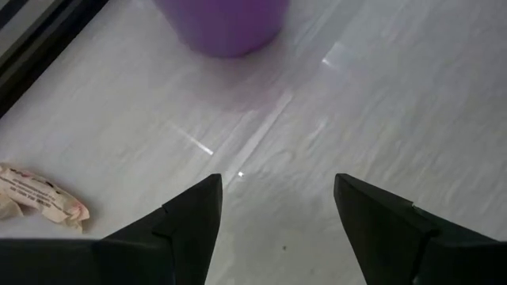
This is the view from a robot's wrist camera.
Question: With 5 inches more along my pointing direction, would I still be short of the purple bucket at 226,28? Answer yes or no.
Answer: No

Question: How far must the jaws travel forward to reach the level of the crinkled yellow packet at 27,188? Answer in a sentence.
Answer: Moving straight along its axis, the tool tip reaches the level of the crinkled yellow packet at 27,188 after 7.3 centimeters.

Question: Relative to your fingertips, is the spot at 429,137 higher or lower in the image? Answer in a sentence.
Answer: In the image, the spot at 429,137 appears higher than the fingertips.

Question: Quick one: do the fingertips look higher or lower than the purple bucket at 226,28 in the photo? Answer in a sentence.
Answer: In the photo, the fingertips appear lower than the purple bucket at 226,28.

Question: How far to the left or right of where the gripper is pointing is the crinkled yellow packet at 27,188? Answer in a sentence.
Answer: Lining my fingers up with the crinkled yellow packet at 27,188 takes a sideways move of 18.4 centimeters left.

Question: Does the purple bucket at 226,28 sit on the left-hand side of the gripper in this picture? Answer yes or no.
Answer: Yes

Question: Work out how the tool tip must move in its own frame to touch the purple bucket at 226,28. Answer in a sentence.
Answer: The fingertips will meet the purple bucket at 226,28 after a gripper-frame move of 3.1 centimeters left, 7.1 centimeters up and 9.7 centimeters forward.

